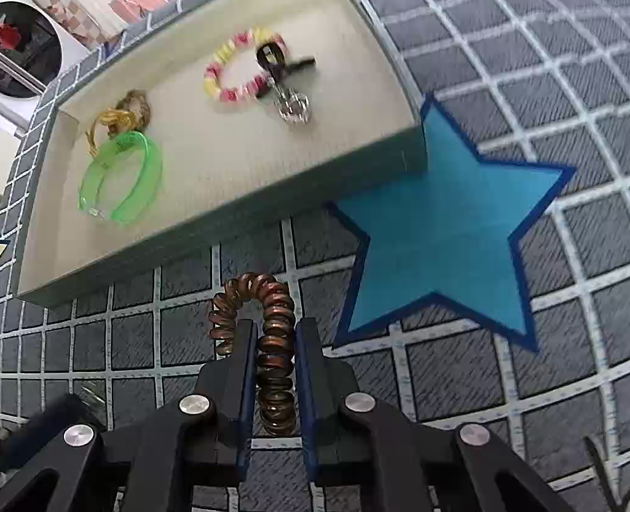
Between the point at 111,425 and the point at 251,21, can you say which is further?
the point at 251,21

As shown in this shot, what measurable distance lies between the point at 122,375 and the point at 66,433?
0.15 m

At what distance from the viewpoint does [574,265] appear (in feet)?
0.44

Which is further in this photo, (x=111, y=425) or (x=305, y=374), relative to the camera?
(x=111, y=425)

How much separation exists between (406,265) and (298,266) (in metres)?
0.05

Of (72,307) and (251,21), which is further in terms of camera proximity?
(251,21)

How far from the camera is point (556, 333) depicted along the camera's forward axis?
0.13 meters

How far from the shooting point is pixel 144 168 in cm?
22.1

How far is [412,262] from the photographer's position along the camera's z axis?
0.16 metres

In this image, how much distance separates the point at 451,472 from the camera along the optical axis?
6.8 cm

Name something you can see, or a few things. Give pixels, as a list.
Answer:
- brown coil bracelet [268,339]

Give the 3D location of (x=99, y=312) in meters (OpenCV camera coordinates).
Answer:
(-0.143, 0.040, 0.221)

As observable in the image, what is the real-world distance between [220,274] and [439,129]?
137 mm

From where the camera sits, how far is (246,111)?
224 mm

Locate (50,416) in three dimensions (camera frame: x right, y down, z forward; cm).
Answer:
(-12.8, 8.3, 14.1)

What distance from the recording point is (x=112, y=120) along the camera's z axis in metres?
0.26

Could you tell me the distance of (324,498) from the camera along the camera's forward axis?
0.14 metres

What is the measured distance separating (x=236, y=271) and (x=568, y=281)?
160 millimetres
